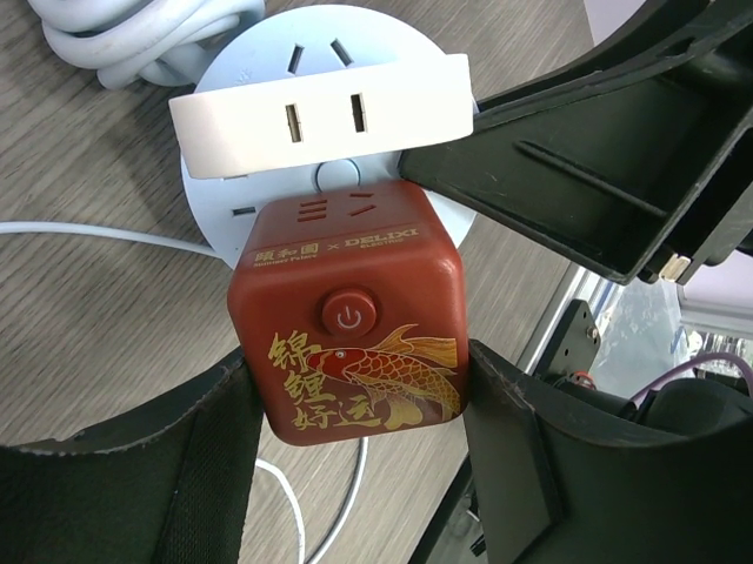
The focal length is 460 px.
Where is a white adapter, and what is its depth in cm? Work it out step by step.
Pixel: (414, 102)
Opposite edges: (179, 140), (471, 93)
Size in pixels = √((471 − 179)² + (140 − 93)²) = 296 px
Real size ≈ 6.8 cm
Distance from the camera = focal length × real size ÷ size in pixels = 460 × 6.8 ÷ 296 = 10.6 cm
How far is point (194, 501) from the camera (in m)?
0.08
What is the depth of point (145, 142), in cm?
15.8
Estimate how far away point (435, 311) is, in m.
0.11
